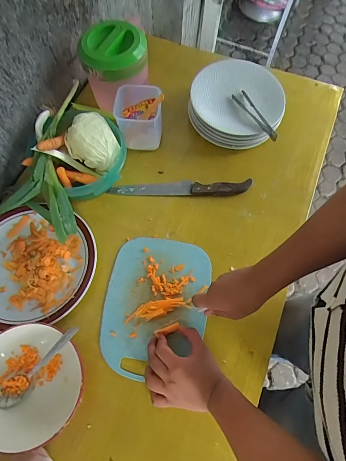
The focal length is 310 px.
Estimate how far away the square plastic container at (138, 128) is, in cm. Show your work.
Edge pixels: (137, 85), (137, 150)
Actual size ≈ 14.0 cm
Size in pixels = 150 - 85 = 65 px
Distance from the camera = focal length · actual size / size in pixels = 310 · 14.0 / 65 = 66.8 cm
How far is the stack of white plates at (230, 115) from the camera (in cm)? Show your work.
Edge pixels: (188, 104), (286, 104)
Actual size ≈ 21.8 cm
Size in pixels = 286 - 188 = 98 px
Distance from the camera = focal length · actual size / size in pixels = 310 · 21.8 / 98 = 69.0 cm
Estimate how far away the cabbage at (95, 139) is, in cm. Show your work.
Edge pixels: (68, 127), (117, 156)
Actual size ≈ 10.9 cm
Size in pixels = √((117 - 68)² + (156 - 127)²) = 57 px
Distance from the camera = focal length · actual size / size in pixels = 310 · 10.9 / 57 = 59.3 cm
